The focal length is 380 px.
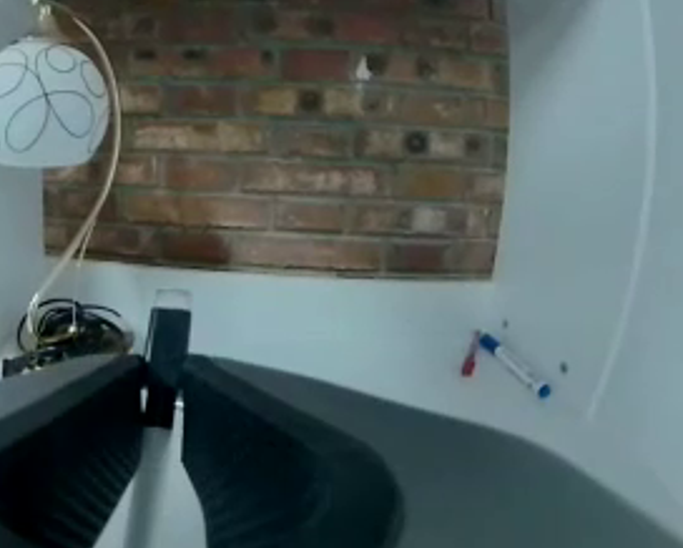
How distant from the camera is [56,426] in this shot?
63mm

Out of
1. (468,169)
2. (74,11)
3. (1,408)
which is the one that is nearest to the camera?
(1,408)

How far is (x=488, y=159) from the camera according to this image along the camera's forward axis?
2.137 ft

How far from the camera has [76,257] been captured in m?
0.525

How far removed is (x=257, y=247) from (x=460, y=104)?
0.400 m

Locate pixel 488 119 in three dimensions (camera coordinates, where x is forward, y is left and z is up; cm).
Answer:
(63.0, -25.5, 23.6)

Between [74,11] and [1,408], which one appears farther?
[74,11]

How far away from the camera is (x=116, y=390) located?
94mm

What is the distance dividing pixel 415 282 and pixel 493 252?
19.5cm

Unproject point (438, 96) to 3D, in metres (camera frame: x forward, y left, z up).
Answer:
(0.595, -0.168, 0.266)

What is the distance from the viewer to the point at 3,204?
31.8cm

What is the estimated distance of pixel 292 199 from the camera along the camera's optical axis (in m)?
0.589

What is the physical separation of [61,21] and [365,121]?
52.2 cm

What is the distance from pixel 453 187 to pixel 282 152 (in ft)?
0.942

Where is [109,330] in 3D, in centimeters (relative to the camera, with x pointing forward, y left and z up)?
(39.6, 26.1, -8.0)

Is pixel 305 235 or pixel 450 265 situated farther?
pixel 450 265

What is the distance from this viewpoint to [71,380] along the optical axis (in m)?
0.082

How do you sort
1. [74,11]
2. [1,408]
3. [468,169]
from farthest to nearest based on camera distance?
[468,169] → [74,11] → [1,408]

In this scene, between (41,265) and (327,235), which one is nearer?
(41,265)

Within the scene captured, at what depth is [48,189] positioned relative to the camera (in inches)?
18.92

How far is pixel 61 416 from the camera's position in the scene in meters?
0.065

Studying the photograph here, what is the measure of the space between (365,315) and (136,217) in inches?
15.02

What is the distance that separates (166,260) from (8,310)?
0.261 metres
